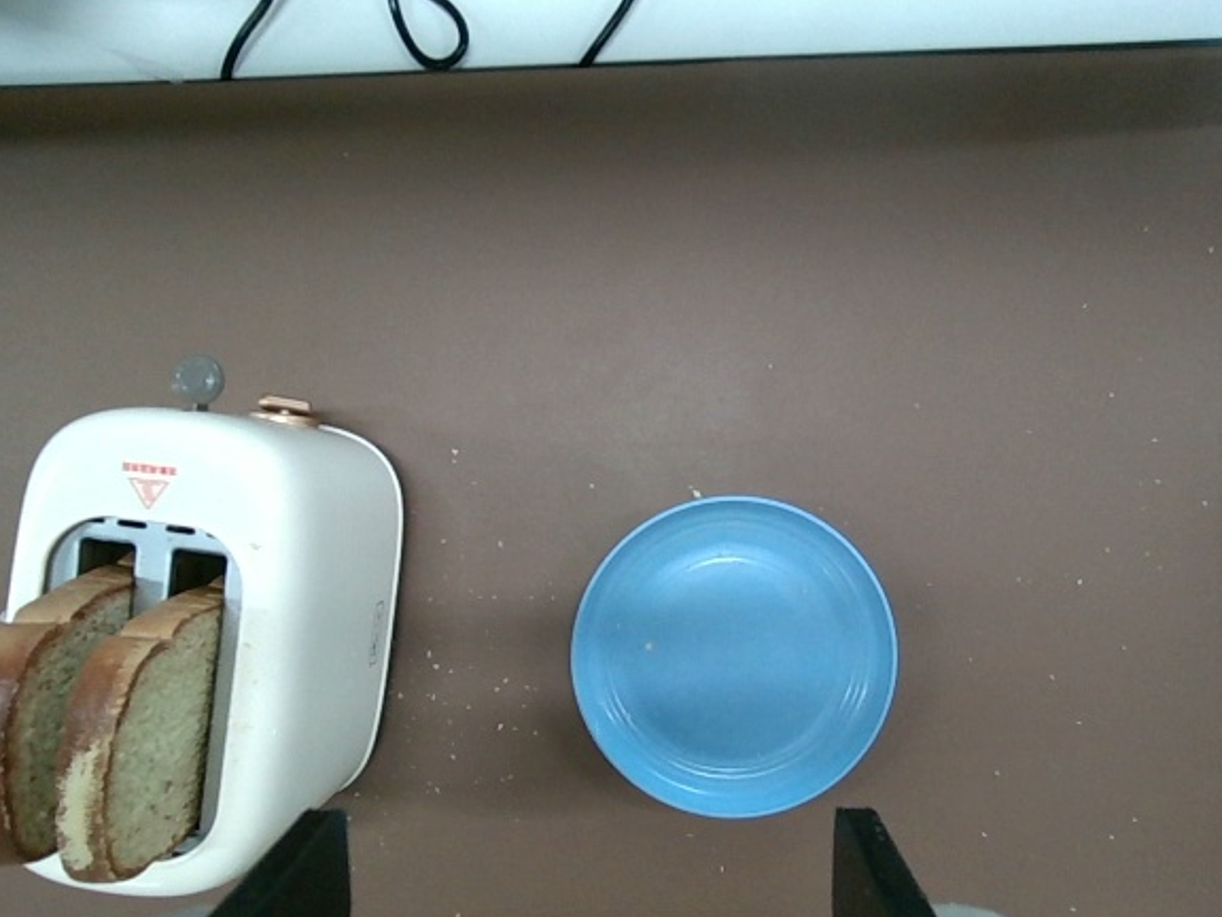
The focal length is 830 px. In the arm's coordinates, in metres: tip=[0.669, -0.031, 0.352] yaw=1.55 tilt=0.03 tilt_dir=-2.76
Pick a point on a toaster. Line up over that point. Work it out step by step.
Toaster: at (272, 504)
Going straight down, the gripper lands at: (637, 582)
Gap right in the image: about -0.157 m
Gap up in the image: about 0.059 m
Image right, in the arm's axes = (cos(yaw), sin(yaw)) = (cos(1.55), sin(1.55)) = (0.021, 1.000)
Image up, in the arm's axes = (-sin(yaw), cos(yaw)) = (-1.000, 0.021)
Move = gap right * image right + gap up * image up = -0.157 * (0.021, 1.000) + 0.059 * (-1.000, 0.021) = (-0.062, -0.156) m
Target = tip + move = (0.669, -0.031) + (-0.062, -0.156) = (0.607, -0.187) m
Length of the move = sqrt((-0.062)^2 + (-0.156)^2) = 0.168 m
Lined up before moving (within 0.02 m)? 0.168 >= 0.02, so no
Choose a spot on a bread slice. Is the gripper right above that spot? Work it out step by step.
Bread slice: at (136, 733)
Going straight down, the gripper lands at: (637, 582)
Gap right in the image: about -0.188 m
Gap up in the image: about -0.026 m
Image right, in the arm's axes = (cos(yaw), sin(yaw)) = (cos(1.55), sin(1.55)) = (0.021, 1.000)
Image up, in the arm's axes = (-sin(yaw), cos(yaw)) = (-1.000, 0.021)
Move = gap right * image right + gap up * image up = -0.188 * (0.021, 1.000) + (-0.026) * (-1.000, 0.021) = (0.022, -0.189) m
Target = tip + move = (0.669, -0.031) + (0.022, -0.189) = (0.691, -0.220) m
Length of the move = sqrt(0.022^2 + (-0.189)^2) = 0.190 m
Lined up (within 0.02 m)? 0.190 >= 0.02, so no
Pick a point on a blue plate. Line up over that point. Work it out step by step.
Blue plate: at (735, 642)
Going straight down, the gripper lands at: (637, 582)
Gap right in the image: about 0.060 m
Gap up in the image: about -0.040 m
Image right, in the arm's axes = (cos(yaw), sin(yaw)) = (cos(1.55), sin(1.55)) = (0.021, 1.000)
Image up, in the arm's axes = (-sin(yaw), cos(yaw)) = (-1.000, 0.021)
Move = gap right * image right + gap up * image up = 0.060 * (0.021, 1.000) + (-0.040) * (-1.000, 0.021) = (0.041, 0.059) m
Target = tip + move = (0.669, -0.031) + (0.041, 0.059) = (0.710, 0.028) m
Length of the move = sqrt(0.041^2 + 0.059^2) = 0.072 m
Lined up before moving (within 0.02 m)? 0.072 >= 0.02, so no
